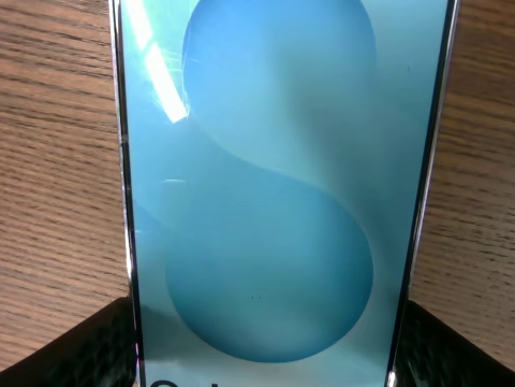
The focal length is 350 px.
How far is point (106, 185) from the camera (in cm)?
9.1
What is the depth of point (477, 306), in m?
0.099
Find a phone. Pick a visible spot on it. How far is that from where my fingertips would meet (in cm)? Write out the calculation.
Where the fingertips would meet: pixel (265, 318), depth: about 9.5 cm
Phone: pixel (279, 91), depth: about 7.1 cm
Ahead = object depth - fingertip depth = 7.1 - 9.5 = -2.4 cm
Right of the fingertips: about 0.3 cm
Down from the fingertips: about -5.5 cm
Distance = sqrt(ahead^2 + right^2 + down^2) = sqrt((-2.4)^2 + 0.3^2 + (-5.5)^2) = 6.0 cm
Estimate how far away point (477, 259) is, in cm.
9.5
